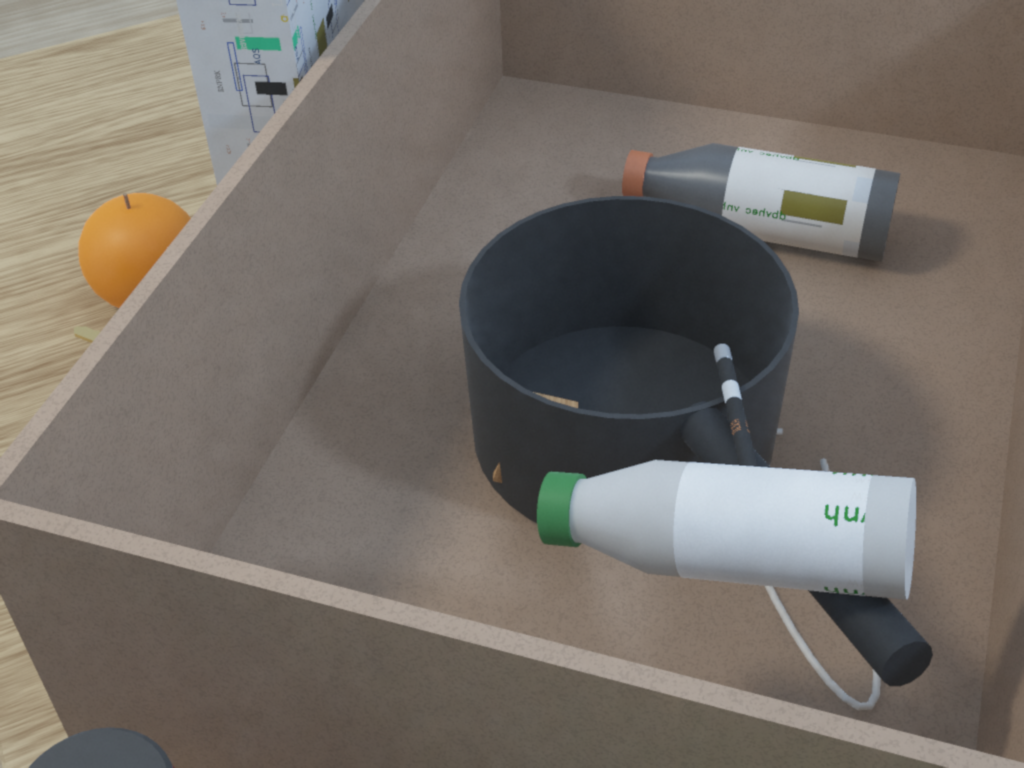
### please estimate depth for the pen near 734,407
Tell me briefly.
Close to 62.5 centimetres.

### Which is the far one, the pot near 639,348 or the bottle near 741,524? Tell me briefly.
My answer is the pot.

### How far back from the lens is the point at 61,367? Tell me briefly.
Around 82.1 centimetres.

